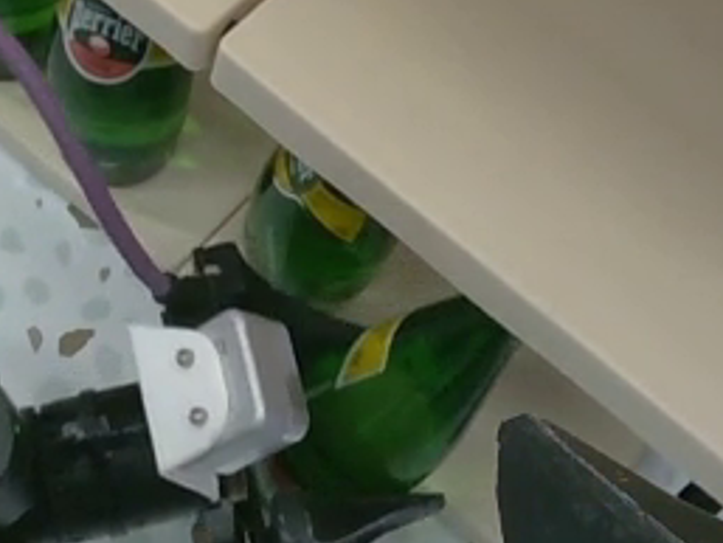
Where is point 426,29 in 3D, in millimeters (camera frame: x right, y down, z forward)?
(20, -80, 373)

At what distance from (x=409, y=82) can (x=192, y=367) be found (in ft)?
0.377

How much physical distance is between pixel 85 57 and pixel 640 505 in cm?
38.9

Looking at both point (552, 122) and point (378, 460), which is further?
point (378, 460)

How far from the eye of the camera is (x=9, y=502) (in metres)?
0.342

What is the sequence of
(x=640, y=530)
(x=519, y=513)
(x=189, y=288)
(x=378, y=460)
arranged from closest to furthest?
(x=640, y=530)
(x=519, y=513)
(x=189, y=288)
(x=378, y=460)

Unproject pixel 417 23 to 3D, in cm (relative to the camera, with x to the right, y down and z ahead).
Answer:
(1.8, -8.2, 37.3)

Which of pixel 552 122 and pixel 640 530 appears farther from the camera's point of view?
pixel 552 122

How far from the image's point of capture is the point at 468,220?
1.141 feet

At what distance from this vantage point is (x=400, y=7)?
374mm

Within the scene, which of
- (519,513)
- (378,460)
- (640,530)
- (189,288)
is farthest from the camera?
(378,460)

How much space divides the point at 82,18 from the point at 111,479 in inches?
7.31

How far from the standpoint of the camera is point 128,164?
53.1 centimetres

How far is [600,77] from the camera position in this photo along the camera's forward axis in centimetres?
38.1

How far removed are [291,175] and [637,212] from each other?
14.6 centimetres

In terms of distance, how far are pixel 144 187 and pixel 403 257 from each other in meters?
0.136

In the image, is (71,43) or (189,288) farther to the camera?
(71,43)

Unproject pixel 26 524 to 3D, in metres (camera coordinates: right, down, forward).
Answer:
(-0.120, 0.091, 0.384)

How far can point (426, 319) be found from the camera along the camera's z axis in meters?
0.429

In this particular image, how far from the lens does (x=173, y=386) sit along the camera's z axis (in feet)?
1.123

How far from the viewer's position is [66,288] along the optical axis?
555 mm

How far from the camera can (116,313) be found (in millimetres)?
556

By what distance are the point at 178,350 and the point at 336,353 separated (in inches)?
4.56
